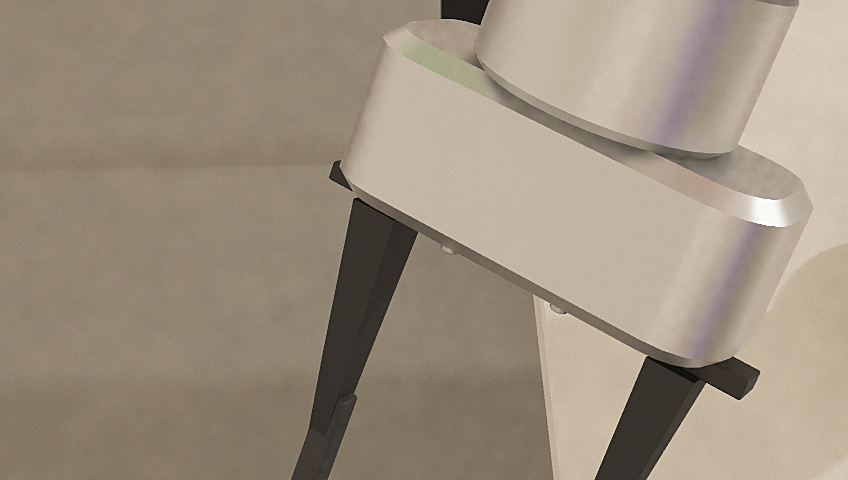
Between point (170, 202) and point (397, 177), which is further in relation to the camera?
point (170, 202)

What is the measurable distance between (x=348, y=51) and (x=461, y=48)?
5.359 feet

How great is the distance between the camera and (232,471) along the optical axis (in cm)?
159.9

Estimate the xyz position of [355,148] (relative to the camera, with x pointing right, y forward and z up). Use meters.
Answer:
(-0.018, 0.394, 0.025)

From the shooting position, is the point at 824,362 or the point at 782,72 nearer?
the point at 824,362

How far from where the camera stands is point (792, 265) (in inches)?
33.55

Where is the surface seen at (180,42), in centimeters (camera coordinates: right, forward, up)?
(-33.4, 201.3, 27.1)

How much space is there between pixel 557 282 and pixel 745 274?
46mm

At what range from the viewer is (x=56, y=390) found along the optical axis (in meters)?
1.662

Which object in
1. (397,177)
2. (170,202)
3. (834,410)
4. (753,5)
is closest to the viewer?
(753,5)

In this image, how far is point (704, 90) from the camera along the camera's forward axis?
13.75 inches

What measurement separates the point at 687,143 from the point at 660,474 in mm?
440

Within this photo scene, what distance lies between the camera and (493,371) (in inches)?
66.21

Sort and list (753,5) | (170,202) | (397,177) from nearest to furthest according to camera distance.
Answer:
(753,5)
(397,177)
(170,202)

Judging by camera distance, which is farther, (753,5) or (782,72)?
(782,72)

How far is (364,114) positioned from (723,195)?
10.0 cm

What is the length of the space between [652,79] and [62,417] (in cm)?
139.4

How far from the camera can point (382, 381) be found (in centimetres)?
167.2

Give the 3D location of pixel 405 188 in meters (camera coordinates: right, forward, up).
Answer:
(-0.005, 0.385, 0.013)

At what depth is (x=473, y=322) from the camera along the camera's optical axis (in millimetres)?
1724

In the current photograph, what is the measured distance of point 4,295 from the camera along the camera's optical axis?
1.744 meters

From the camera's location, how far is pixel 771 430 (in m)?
0.783

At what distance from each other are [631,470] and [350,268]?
0.321 ft
